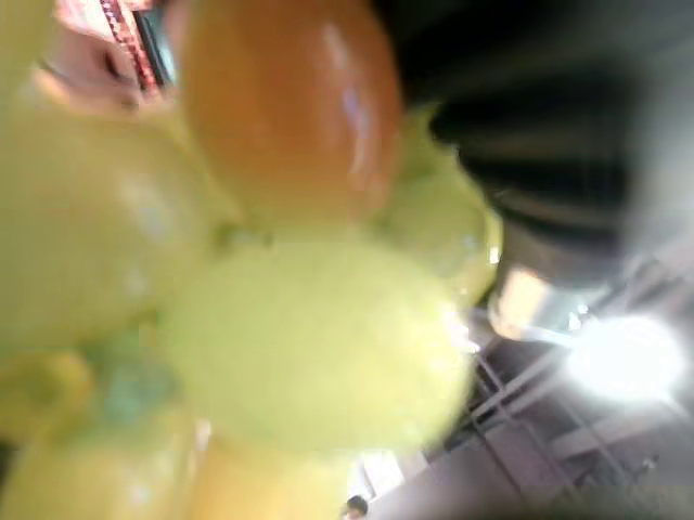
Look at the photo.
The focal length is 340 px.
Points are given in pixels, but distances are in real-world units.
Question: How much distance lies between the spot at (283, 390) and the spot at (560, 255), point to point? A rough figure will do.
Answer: ~65 millimeters.

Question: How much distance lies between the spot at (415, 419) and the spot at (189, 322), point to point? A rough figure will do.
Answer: ~43 millimeters.

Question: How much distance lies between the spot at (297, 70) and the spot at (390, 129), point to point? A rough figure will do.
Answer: ~20 millimeters.

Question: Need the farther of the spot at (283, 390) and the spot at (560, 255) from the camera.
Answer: The spot at (560, 255).

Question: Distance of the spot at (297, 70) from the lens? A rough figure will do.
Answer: ~60 millimeters.

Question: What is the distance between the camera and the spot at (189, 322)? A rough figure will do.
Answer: ~54 millimeters.

